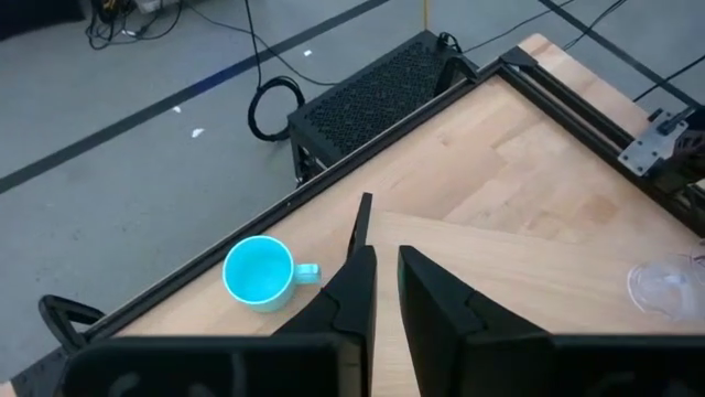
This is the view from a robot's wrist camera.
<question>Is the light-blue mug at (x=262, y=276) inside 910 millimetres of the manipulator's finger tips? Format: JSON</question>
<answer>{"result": true}</answer>
